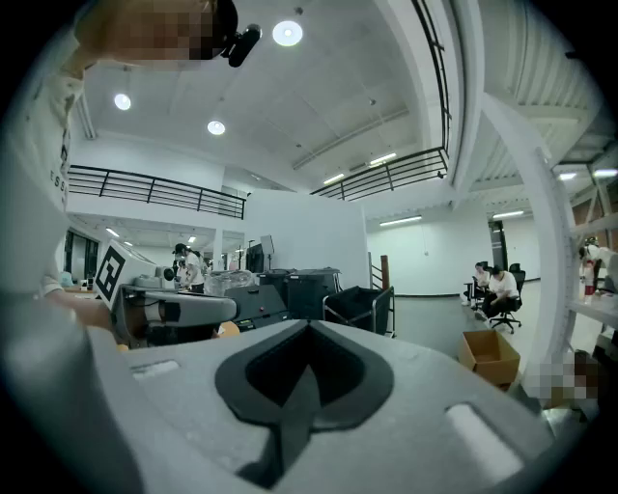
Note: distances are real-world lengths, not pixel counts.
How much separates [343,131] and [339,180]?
2.441 m

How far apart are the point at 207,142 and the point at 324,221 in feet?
15.967

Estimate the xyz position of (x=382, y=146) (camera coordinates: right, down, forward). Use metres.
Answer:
(2.990, -4.222, 4.937)

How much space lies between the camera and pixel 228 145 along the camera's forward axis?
4062 mm

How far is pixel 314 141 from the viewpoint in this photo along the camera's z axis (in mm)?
4961

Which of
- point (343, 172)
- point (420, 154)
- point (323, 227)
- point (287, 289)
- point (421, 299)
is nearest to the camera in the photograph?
point (287, 289)

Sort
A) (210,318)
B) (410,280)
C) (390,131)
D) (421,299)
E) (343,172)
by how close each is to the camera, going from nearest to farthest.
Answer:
1. (210,318)
2. (421,299)
3. (410,280)
4. (390,131)
5. (343,172)

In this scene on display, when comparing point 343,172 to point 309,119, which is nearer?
point 309,119

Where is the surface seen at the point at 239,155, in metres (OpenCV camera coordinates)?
(-2.525, -3.306, 4.401)

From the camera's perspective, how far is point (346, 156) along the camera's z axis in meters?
5.692

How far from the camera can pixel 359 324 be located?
43.80 inches

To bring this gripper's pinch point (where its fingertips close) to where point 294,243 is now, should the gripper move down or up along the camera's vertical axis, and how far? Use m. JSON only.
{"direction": "up", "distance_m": 0.136}

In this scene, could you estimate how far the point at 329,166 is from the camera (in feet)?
20.633

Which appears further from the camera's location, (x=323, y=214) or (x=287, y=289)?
(x=323, y=214)

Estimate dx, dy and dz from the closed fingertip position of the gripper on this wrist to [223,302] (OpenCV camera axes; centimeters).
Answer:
(-8.5, 0.5, 2.9)

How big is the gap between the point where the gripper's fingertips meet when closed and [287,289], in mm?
1861

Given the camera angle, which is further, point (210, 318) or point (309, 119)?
point (309, 119)

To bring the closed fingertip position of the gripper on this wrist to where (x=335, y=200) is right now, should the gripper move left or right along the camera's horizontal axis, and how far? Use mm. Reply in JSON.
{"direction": "right", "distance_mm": 430}

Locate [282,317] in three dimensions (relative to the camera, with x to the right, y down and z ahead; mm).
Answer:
(-236, 589, 1144)

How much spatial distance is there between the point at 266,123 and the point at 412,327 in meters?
6.607

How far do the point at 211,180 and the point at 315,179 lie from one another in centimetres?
493.8

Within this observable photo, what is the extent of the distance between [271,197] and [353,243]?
2.473 metres

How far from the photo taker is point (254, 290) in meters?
1.271

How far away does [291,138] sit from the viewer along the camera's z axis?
4658 mm

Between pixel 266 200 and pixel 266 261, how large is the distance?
168.1 cm

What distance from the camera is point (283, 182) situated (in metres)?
5.805

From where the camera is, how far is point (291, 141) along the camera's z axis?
483.2cm
